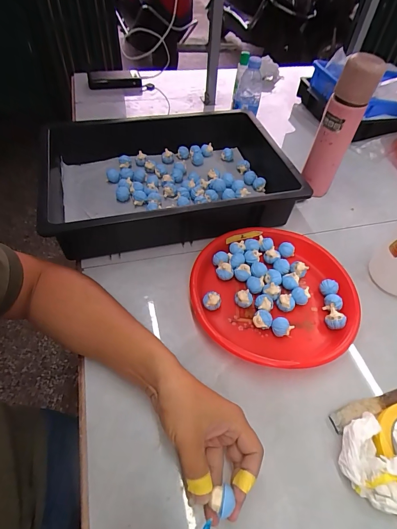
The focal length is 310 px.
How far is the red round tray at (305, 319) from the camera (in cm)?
49.5
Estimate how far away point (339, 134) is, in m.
0.564
